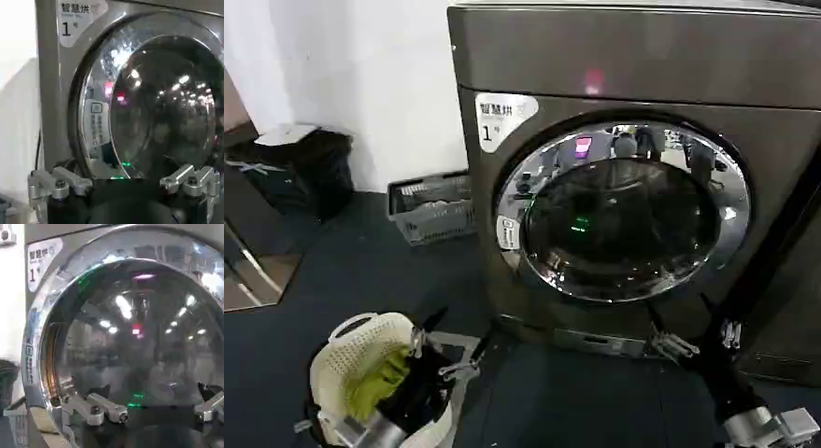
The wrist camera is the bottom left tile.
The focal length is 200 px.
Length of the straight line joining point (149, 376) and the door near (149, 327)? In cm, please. about 9.9 cm
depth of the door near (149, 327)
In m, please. about 0.408 m
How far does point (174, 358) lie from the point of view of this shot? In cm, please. about 37.9 cm
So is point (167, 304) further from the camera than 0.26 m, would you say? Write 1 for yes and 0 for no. 1
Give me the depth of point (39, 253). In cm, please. about 56.6 cm
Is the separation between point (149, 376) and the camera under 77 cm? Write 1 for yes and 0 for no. 1
